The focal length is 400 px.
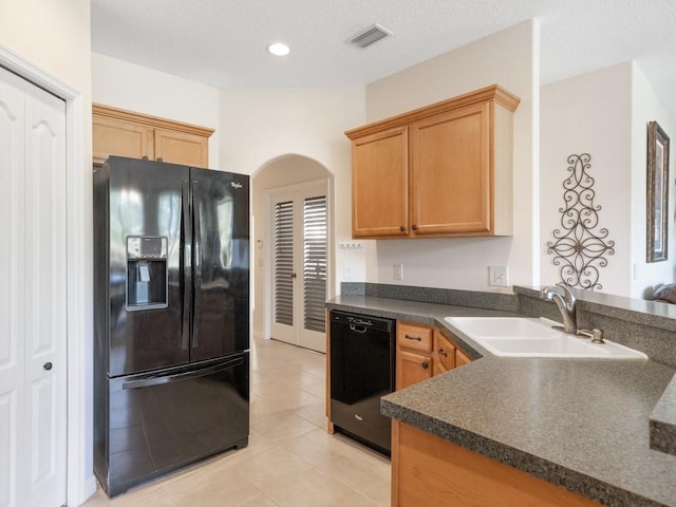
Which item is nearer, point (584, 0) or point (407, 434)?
point (407, 434)

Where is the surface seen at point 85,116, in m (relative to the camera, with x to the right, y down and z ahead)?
(-1.36, -0.74, 2.13)

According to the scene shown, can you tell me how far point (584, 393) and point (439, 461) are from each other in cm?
47

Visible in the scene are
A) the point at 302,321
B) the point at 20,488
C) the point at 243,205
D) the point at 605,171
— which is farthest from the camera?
the point at 302,321

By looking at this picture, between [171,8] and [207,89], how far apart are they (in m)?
1.16

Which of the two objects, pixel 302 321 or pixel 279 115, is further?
pixel 302 321

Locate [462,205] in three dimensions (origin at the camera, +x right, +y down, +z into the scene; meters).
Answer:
(0.77, -0.30, 2.46)

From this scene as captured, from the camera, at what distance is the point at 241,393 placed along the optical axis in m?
2.63

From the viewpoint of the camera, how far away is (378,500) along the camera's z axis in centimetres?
211

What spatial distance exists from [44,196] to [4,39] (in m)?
0.68

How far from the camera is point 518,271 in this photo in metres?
2.55

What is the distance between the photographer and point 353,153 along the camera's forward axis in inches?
121

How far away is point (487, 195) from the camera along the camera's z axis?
7.73 ft

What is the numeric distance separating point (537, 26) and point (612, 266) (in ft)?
6.03

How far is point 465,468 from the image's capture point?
0.94 meters

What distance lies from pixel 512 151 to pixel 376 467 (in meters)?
2.15

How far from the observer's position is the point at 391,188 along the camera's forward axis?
112 inches

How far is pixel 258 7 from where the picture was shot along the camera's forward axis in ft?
7.66

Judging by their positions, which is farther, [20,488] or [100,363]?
[100,363]

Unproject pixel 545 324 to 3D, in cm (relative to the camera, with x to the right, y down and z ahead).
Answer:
(109, 37, 207)

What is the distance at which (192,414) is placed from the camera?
237cm

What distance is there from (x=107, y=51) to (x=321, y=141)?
1709 millimetres

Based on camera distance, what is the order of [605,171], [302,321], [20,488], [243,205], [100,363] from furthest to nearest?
[302,321] → [605,171] → [243,205] → [100,363] → [20,488]
